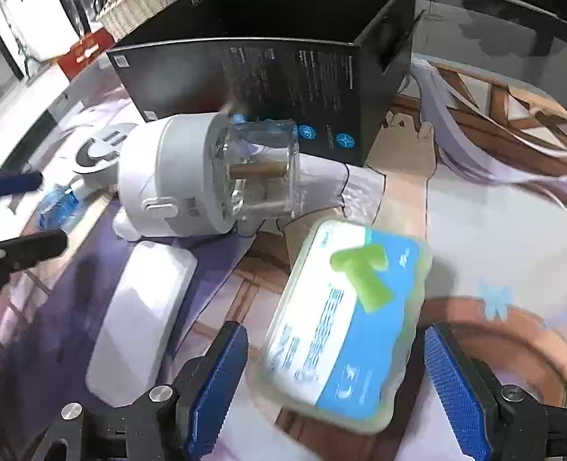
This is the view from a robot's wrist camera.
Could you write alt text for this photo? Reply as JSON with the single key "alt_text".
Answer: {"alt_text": "A pale blue rounded rectangular item with a green mark lies on a patterned surface, near a white and clear cylindrical object and an open black box."}
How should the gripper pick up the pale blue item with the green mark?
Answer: Gently, by its opposite sides.
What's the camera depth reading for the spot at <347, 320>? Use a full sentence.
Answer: Along the camera's viewing axis, the spot at <347, 320> is 110 mm out.
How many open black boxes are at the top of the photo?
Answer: There is one open black box.
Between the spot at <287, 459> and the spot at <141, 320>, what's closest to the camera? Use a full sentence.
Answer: Of the spot at <287, 459> and the spot at <141, 320>, the camera is closer to the spot at <287, 459>.
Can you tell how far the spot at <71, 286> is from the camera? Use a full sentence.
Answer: From the viewpoint of this photo, the spot at <71, 286> is 171 mm away.
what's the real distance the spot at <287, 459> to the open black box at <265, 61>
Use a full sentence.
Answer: A string stretched from the spot at <287, 459> to the open black box at <265, 61> would measure 166 mm.
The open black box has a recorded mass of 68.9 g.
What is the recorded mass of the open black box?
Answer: 68.9 g
